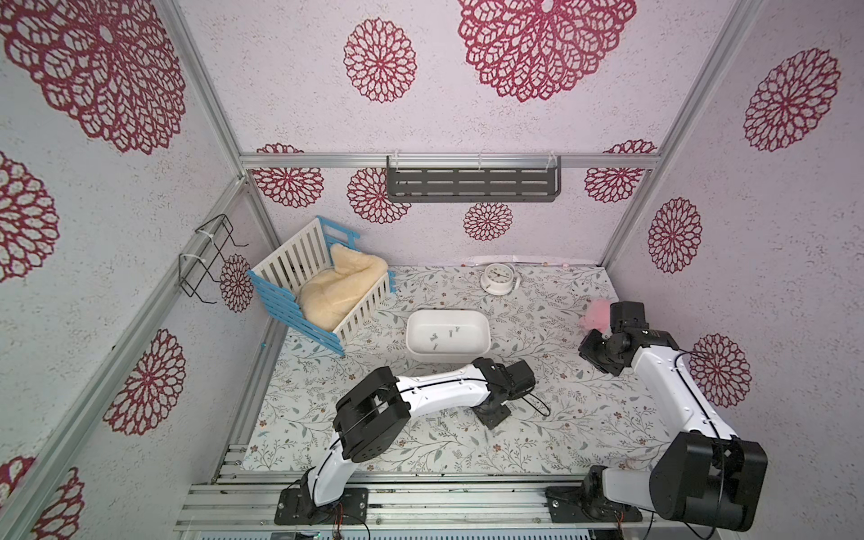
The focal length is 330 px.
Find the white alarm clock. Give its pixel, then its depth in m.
(498, 278), 1.153 m
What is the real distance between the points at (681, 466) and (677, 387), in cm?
12.1
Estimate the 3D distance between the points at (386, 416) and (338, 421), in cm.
10.6
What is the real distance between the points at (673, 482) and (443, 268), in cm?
91.7
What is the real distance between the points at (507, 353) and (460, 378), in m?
0.477
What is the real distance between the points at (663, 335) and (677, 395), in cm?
14.1
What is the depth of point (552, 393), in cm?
93.1
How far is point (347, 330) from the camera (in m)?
0.992
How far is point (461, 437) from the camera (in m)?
0.853
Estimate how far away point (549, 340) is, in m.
1.042
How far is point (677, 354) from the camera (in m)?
0.552
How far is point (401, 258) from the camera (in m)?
1.253
